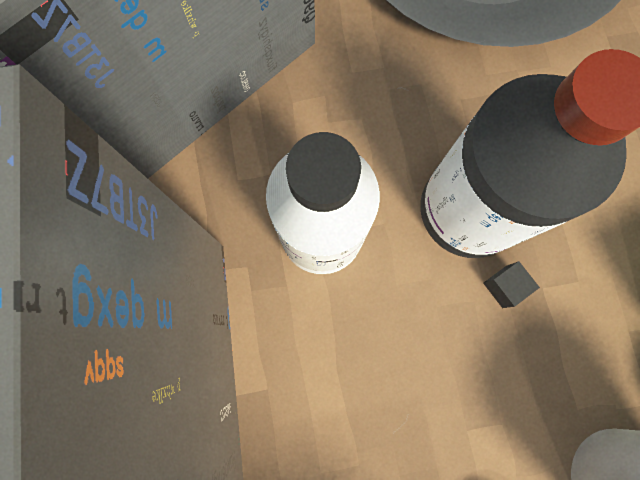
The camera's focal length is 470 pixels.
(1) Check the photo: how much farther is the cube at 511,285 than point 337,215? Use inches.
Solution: Something like 3.3 in.
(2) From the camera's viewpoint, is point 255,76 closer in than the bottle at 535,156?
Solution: No
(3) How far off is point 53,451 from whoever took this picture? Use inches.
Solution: I'd say 3.7 in.
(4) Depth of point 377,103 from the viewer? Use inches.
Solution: I'd say 13.0 in.
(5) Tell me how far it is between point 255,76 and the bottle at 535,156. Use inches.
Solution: It comes to 7.7 in.
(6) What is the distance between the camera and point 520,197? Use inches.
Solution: 7.8 in, roughly.
